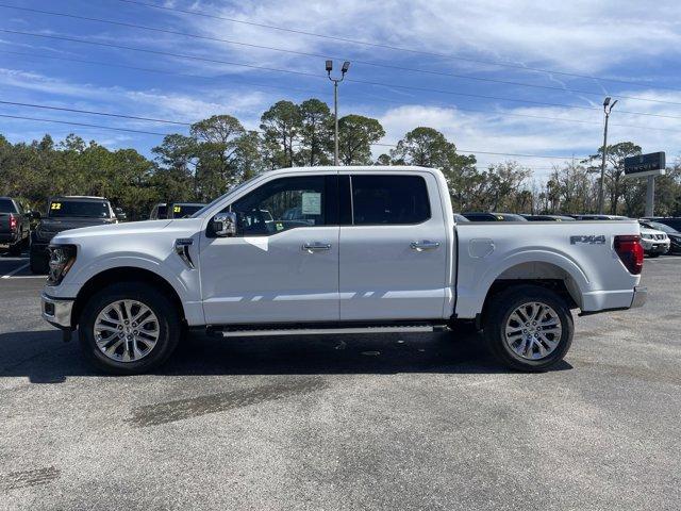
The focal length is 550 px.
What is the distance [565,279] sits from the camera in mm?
5625

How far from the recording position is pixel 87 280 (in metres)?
5.14

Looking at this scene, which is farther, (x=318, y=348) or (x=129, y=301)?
(x=318, y=348)

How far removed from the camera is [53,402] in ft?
15.0

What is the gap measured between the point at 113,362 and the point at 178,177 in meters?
59.8

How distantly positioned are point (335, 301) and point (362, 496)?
2311 mm

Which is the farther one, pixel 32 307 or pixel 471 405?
pixel 32 307

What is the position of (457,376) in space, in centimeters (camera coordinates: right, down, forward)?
(115, 119, 538)

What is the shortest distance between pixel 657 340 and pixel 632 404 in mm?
2974

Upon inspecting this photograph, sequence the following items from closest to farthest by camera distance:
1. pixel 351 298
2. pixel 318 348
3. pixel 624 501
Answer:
1. pixel 624 501
2. pixel 351 298
3. pixel 318 348

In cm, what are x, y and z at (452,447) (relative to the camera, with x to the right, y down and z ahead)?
(78, 133, 379)

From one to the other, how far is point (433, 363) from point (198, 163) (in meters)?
57.0

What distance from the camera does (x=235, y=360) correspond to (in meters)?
5.89

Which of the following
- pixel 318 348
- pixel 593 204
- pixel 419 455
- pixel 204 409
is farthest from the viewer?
pixel 593 204

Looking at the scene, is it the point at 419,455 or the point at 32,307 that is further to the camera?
the point at 32,307

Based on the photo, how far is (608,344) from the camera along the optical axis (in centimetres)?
687

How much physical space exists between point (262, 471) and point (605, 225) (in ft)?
13.5

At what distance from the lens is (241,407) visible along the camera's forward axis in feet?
14.8

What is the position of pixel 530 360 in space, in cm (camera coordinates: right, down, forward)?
(191, 105, 548)

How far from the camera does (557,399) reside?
477 centimetres

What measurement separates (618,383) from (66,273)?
5.36 meters

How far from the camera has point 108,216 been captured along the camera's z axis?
14.3 m

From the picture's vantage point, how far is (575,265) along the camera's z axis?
545cm
